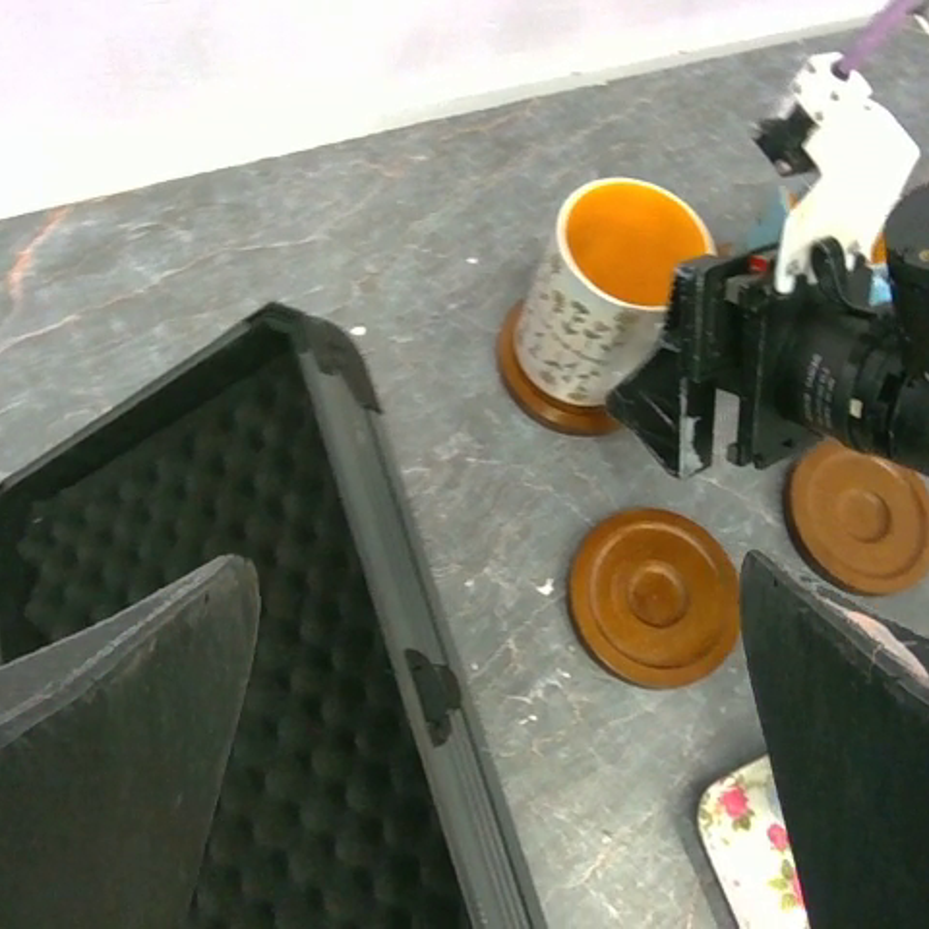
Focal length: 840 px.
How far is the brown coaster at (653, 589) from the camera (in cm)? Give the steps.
Real span ~ 10.8 cm
Opposite edges: (654, 509), (654, 688)
Span in pixels = 688 - 509 = 179 px
Depth = focal length * real span / span in pixels = 840 * 10.8 / 179 = 50.7 cm
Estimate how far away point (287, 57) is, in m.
0.539
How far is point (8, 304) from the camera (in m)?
0.500
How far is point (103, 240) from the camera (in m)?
0.528
